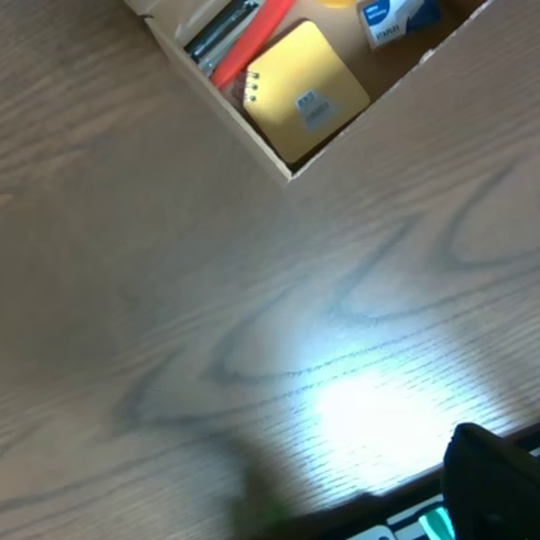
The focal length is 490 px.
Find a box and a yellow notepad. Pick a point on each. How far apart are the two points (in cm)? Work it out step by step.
Box: at (339, 25), depth ≈ 37.6 cm
Yellow notepad: at (305, 96), depth ≈ 37.4 cm
Gap across the image ≈ 6.2 cm
Depth gap = 37.6 − 37.4 = 0.2 cm
Total distance = √(gap across the image² + depth gap²) = √(6.2² + 0.2²) = 6.2 cm
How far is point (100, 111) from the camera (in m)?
0.403
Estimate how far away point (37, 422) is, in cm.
44.0
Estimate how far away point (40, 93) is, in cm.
40.5
